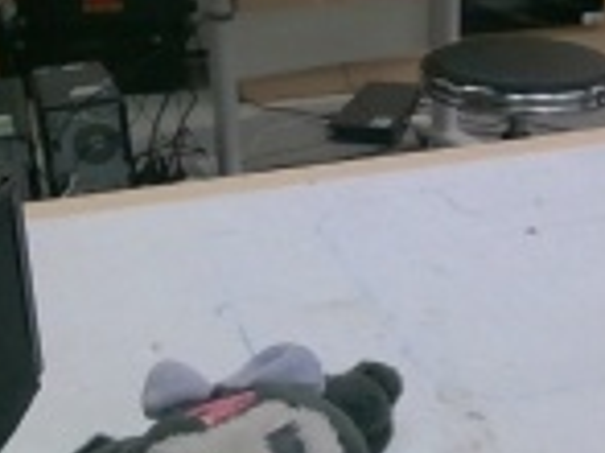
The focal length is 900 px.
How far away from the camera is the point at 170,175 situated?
7.016 ft

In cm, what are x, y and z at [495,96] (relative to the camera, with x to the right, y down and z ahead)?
(28.2, -18.9, 127.3)

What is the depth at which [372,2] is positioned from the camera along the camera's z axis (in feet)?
6.66

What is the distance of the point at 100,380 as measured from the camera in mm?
322

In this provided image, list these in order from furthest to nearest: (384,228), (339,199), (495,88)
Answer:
(495,88) > (339,199) > (384,228)

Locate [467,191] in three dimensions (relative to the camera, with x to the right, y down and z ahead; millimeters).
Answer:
(85, -18, 453)

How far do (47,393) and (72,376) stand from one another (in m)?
0.01

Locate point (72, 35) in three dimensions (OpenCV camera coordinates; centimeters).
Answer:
(-70.0, -59.1, 276.2)

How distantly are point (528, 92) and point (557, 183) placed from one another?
33.20 inches

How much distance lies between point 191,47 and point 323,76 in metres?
0.42

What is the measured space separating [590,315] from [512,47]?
1.17 meters

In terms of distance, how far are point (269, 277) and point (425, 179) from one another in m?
0.13

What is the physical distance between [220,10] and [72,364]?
61.81 inches

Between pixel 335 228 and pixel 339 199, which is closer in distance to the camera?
pixel 335 228

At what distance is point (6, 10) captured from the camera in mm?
2652

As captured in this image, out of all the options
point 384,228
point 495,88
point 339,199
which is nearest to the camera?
point 384,228

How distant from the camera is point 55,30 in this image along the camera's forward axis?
2752mm

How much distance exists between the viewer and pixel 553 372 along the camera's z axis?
12.18 inches

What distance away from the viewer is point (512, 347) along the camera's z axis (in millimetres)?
325

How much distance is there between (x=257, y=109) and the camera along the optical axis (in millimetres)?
2690

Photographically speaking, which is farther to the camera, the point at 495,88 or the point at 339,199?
the point at 495,88

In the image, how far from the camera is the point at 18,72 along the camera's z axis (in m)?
2.79
